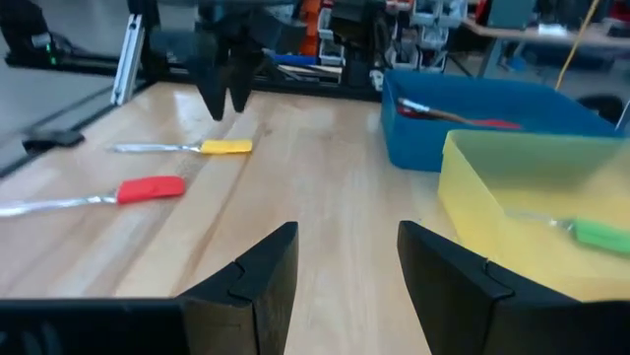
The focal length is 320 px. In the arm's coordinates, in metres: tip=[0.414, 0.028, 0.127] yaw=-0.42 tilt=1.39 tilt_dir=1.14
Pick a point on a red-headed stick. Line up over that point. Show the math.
Red-headed stick: at (149, 189)
Going straight down, the gripper lands: below the image
Gap right in the image ≈ -0.167 m
Gap up in the image ≈ 0.177 m
Image right, in the arm's axes = (cos(yaw), sin(yaw)) = (cos(-0.42), sin(-0.42)) = (0.913, -0.408)
Image up, in the arm's axes = (-sin(yaw), cos(yaw)) = (0.408, 0.913)
Move = gap right × image right + gap up × image up = -0.167 × (0.913, -0.408) + 0.177 × (0.408, 0.913) = (-0.080, 0.230) m
Goal = tip + move = (0.414, 0.028) + (-0.080, 0.230) = (0.334, 0.258) m
Length of the move = √((-0.080)² + 0.230²) = 0.244 m
Lined up to begin with (within 0.02 m)? 0.244 ≥ 0.02, so no
